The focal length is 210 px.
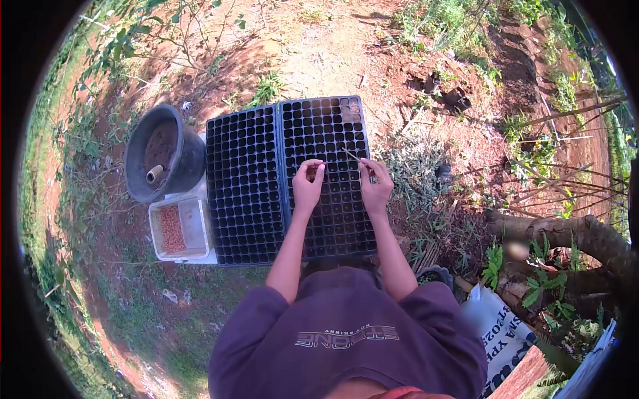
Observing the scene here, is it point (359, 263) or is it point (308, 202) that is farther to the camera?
point (359, 263)

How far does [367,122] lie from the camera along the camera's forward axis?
4.245 feet

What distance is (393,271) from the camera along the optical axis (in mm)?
418

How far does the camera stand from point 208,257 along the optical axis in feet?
1.92

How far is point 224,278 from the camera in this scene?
4.158 ft

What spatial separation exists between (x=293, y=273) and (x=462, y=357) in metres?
0.36

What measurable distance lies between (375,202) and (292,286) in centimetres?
25.9

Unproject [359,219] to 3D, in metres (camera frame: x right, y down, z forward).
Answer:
(0.094, 0.050, 0.676)

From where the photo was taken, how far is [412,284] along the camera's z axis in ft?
1.31

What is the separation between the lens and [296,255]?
0.43 m

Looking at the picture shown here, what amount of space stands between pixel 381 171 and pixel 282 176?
30.5cm

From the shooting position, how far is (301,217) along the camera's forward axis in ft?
1.49

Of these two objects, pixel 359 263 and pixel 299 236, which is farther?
pixel 359 263

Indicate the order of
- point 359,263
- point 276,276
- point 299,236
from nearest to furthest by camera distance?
1. point 276,276
2. point 299,236
3. point 359,263

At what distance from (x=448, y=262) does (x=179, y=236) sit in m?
1.53

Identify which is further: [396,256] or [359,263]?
[359,263]

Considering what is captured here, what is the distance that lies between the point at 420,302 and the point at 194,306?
167.6 cm

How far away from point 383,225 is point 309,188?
18.9 centimetres

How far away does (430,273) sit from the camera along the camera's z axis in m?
1.07

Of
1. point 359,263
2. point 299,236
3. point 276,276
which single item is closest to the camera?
point 276,276

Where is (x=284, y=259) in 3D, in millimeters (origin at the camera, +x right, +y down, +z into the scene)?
(-100, 117, 415)

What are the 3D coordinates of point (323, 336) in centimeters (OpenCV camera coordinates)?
(-1.2, 19.9, 26.1)

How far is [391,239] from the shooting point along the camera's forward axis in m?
0.44
